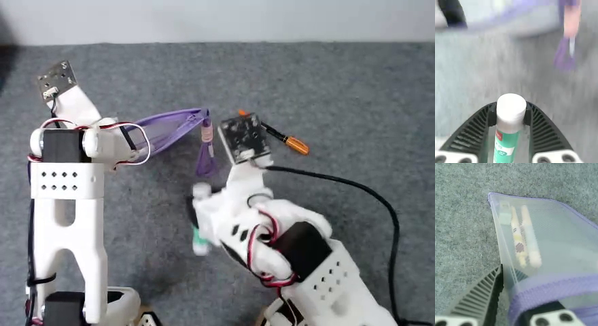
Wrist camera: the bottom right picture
Find the distance between the spot at [520, 211] and the camera. Reply in plain English.
Roughly 23.2 cm.
What's the distance from my viewpoint to the small pale block near [505, 217]? Reply in plain English.
That's 22.0 cm.
What's the range from the camera to the spot at [456, 194]? Reply in plain English.
I'd say 24.4 cm.
What's the camera's distance to the spot at [444, 197]? Reply in plain English.
24.0 cm.
Is the spot at [587, 219] nearer the camera than the spot at [482, 202], or is it the reverse? Reply in plain English.
The spot at [482, 202] is in front.
How far away from the viewer does the spot at [469, 173] sit? Reply in plain English.
That's 24.7 cm.
